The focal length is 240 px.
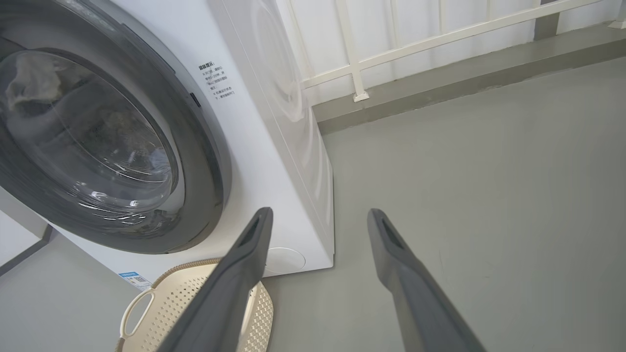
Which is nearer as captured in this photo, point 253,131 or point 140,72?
point 140,72

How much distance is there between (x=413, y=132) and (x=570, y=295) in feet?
2.128

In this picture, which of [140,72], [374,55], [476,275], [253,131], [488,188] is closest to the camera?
[140,72]

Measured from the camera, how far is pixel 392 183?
28.18 inches

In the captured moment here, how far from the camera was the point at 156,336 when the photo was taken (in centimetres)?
50.2

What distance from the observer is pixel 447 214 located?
1.841ft

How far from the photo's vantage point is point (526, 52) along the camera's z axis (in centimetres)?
94.5

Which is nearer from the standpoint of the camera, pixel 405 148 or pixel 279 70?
pixel 279 70

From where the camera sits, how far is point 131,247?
0.472 m

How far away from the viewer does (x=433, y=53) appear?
3.493 ft

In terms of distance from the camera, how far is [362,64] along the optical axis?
99.9 centimetres

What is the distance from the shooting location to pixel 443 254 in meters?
0.487

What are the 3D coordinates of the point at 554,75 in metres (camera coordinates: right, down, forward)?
(0.940, -0.386, 0.880)

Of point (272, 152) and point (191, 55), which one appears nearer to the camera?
point (191, 55)

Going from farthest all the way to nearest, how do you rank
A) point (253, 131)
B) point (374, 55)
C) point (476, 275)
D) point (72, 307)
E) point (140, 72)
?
1. point (374, 55)
2. point (72, 307)
3. point (476, 275)
4. point (253, 131)
5. point (140, 72)

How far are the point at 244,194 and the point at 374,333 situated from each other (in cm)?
33.7

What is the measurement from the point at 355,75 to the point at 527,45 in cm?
76.3

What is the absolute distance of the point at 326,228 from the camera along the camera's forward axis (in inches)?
21.95

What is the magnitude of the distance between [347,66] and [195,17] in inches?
33.09

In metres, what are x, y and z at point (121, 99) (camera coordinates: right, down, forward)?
(-0.287, -0.113, 0.350)

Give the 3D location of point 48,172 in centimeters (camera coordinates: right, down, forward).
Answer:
(-49.4, -0.4, 42.2)

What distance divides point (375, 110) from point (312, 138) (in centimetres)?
52.5

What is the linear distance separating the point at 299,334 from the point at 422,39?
3.711 ft
